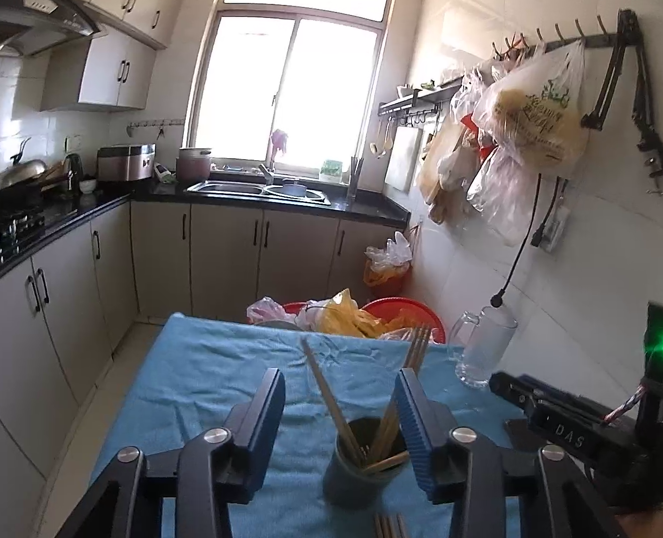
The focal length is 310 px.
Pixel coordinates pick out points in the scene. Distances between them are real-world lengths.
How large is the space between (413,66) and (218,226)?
1518 millimetres

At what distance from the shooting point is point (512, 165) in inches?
25.96

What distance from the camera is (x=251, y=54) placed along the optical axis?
1638 mm

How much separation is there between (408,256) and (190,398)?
108.3 centimetres

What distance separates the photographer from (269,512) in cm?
26.3

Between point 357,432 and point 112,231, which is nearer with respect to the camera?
point 357,432

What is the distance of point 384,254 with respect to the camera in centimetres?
136.5

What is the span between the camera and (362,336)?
2.955 feet

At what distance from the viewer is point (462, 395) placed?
0.51m

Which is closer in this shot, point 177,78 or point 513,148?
point 513,148

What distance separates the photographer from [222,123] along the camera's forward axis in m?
1.81

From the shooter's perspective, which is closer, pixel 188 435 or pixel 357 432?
pixel 357 432

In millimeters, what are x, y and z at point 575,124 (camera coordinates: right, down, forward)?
(500, -319, 435)

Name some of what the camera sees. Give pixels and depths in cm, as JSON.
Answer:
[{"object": "dark cup", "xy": [359, 477], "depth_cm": 25.0}, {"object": "blue cloth", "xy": [224, 364], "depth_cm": 48.3}]

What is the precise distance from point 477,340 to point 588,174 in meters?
0.46

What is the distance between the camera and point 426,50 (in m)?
1.42

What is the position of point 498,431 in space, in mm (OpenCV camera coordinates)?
(297, 283, 430)

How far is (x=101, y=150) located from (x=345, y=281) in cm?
150.0
